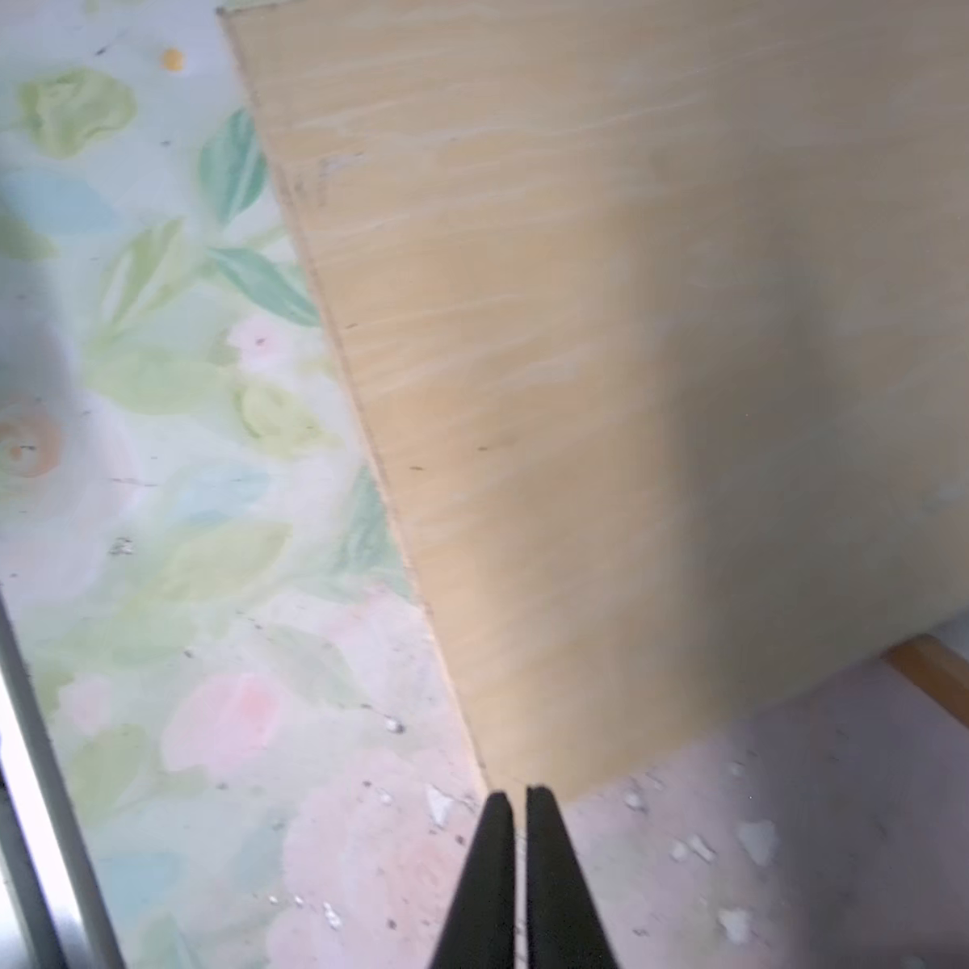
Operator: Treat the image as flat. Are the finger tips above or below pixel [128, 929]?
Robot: Above.
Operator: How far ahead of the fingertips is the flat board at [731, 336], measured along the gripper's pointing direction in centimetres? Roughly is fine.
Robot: About 17 centimeters.
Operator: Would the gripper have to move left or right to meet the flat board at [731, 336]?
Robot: Right.
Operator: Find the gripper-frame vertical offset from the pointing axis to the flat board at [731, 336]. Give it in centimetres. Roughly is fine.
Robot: 4 centimeters up.
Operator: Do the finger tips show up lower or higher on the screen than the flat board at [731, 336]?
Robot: Lower.
